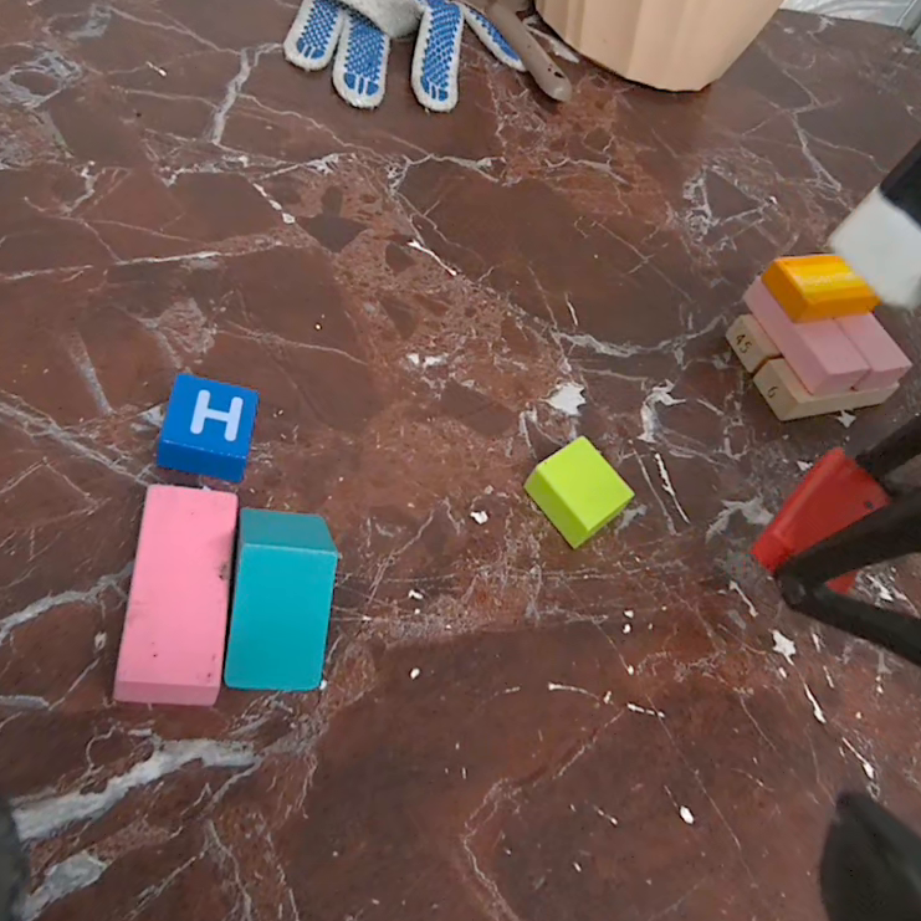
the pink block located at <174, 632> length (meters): 0.062
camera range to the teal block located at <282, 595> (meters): 0.257
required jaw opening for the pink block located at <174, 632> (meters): 0.028
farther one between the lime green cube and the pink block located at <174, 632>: lime green cube
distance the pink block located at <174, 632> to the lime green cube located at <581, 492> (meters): 0.156
